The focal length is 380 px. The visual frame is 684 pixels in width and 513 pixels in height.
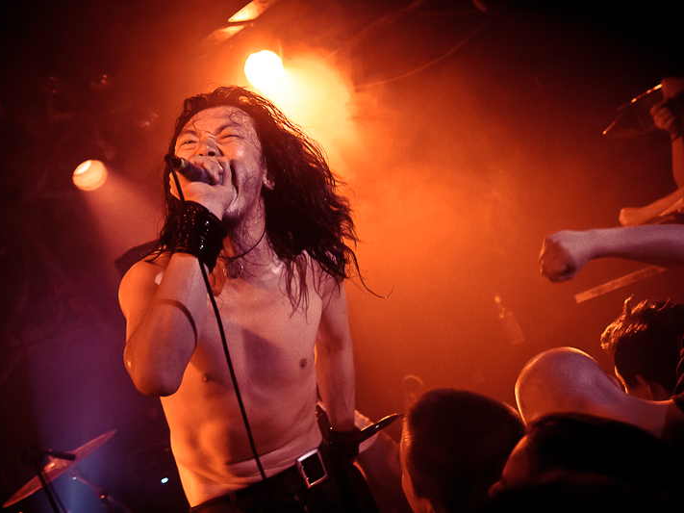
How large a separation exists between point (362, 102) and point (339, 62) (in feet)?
1.61

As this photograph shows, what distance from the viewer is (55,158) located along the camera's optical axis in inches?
149

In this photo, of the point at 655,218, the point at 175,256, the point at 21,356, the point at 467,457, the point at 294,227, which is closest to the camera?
the point at 467,457

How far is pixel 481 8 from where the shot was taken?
3401 mm

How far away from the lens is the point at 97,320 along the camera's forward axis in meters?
4.35

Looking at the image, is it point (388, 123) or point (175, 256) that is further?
point (388, 123)

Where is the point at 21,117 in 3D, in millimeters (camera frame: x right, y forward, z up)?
(-2914, 3462, 1260)

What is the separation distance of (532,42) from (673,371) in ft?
11.0

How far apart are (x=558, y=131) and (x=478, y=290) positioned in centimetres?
184

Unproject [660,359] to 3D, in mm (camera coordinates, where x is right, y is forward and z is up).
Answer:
(1466, 1725, -474)

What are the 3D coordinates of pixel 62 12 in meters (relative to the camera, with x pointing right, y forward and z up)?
(-2.11, 2.87, 1.84)

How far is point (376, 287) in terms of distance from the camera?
15.8 ft

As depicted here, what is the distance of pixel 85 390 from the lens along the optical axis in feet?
14.2

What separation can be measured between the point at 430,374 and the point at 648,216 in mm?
2710

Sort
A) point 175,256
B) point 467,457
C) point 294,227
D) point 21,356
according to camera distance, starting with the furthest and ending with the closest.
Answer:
1. point 21,356
2. point 294,227
3. point 175,256
4. point 467,457

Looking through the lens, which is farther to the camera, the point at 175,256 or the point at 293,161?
the point at 293,161

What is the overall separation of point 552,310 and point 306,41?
376 centimetres

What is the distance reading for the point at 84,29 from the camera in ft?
10.0

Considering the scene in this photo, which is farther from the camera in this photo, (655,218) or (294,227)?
(655,218)

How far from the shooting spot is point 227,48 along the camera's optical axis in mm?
3700

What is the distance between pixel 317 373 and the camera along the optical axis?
199 centimetres

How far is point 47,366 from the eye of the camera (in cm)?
424

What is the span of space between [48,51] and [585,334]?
549 cm
